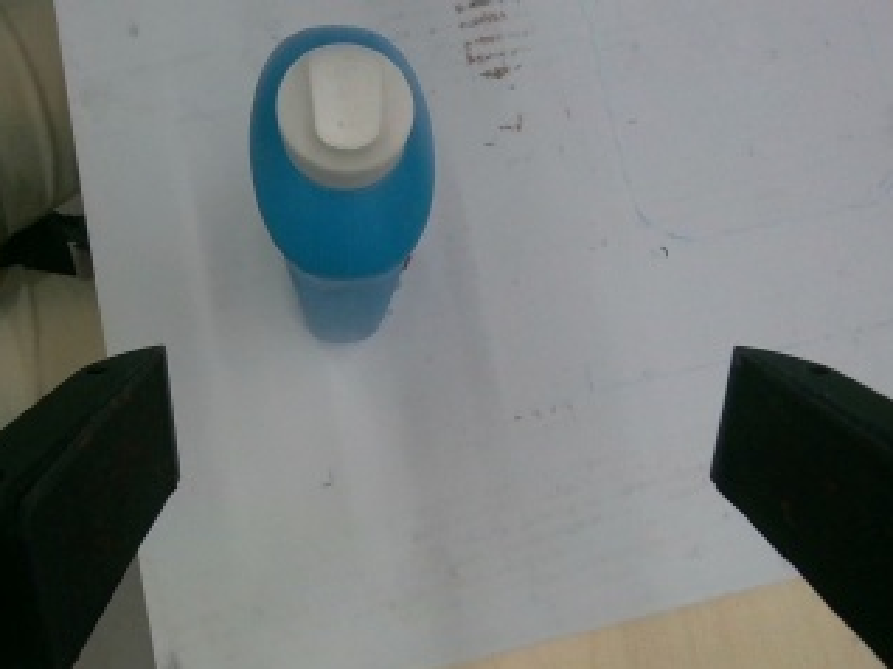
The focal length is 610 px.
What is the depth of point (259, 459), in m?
0.310
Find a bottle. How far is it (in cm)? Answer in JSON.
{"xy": [344, 170], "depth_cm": 14.4}
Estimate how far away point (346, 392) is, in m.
0.317
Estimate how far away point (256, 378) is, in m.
0.315
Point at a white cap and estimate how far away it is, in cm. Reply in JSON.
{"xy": [344, 96], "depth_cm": 13.6}
